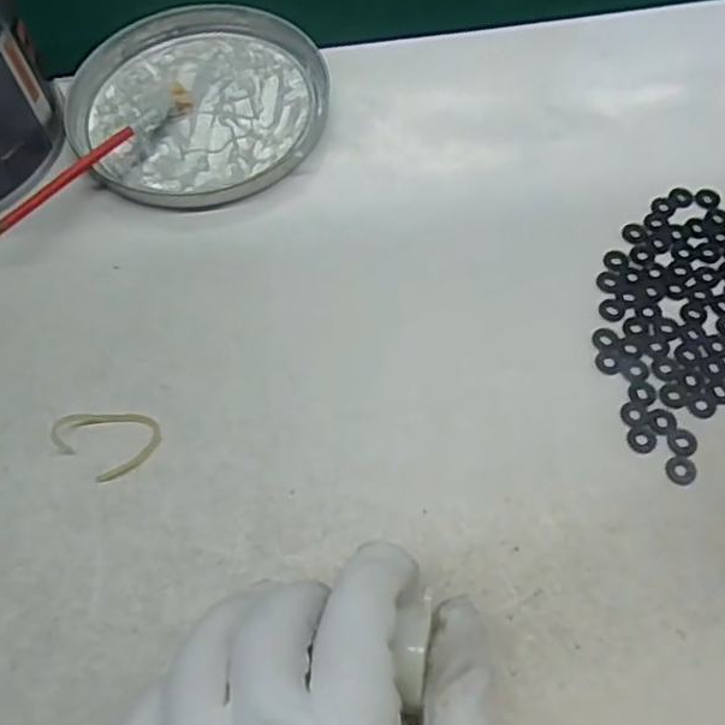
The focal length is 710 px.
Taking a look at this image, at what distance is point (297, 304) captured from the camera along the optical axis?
302 mm

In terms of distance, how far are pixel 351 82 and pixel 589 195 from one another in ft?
0.44

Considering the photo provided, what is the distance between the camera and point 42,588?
0.25 m

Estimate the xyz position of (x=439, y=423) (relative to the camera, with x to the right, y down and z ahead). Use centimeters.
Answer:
(3.0, 2.4, 27.4)

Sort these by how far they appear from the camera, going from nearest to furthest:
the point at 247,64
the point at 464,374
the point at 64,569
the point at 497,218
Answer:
1. the point at 64,569
2. the point at 464,374
3. the point at 497,218
4. the point at 247,64

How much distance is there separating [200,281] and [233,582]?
0.13 metres

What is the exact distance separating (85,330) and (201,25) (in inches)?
7.71

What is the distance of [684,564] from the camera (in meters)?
0.24

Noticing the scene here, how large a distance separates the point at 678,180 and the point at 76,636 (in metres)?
0.31

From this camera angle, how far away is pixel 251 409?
0.28 m

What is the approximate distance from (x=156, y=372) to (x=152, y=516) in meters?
0.06

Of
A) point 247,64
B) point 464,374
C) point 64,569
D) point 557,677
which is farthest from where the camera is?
point 247,64

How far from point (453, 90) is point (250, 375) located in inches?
7.21

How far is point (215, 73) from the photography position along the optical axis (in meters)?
0.37

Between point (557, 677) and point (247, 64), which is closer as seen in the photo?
point (557, 677)

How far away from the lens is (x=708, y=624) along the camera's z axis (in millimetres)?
235

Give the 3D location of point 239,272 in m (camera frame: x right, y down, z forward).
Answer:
(-0.054, -0.040, 0.311)

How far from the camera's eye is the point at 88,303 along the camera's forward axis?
30.9cm

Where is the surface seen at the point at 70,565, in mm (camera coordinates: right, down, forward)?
(-105, 73, 253)

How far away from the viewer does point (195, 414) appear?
280mm

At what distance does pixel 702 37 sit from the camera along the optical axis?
362 millimetres

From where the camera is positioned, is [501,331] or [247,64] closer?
[501,331]

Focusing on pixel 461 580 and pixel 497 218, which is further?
pixel 497 218
